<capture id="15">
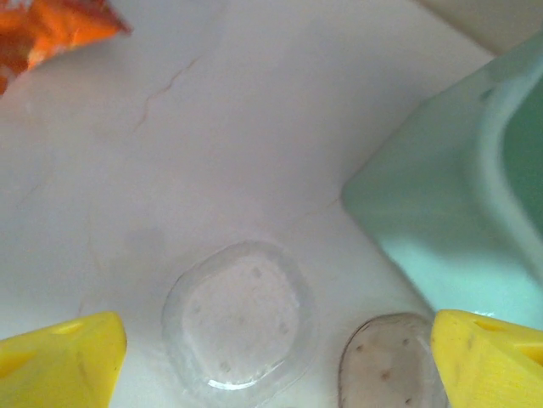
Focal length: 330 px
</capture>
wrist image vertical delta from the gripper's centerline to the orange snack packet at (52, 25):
8.4 cm up
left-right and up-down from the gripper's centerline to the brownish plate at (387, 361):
12.6 cm to the right, then 24.8 cm down
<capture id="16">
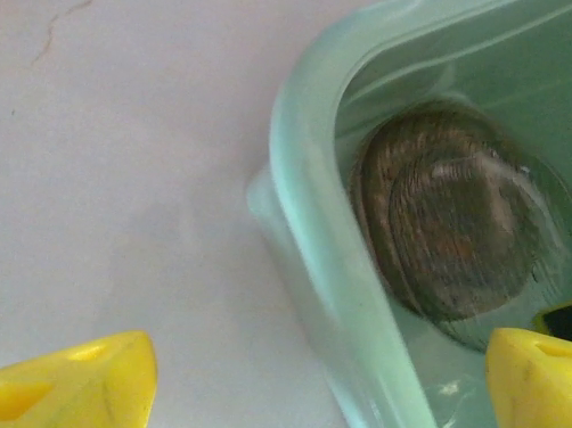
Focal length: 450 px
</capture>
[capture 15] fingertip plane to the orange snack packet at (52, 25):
19.3 cm
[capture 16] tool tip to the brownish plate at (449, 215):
23.6 cm
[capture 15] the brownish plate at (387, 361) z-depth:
37.1 cm
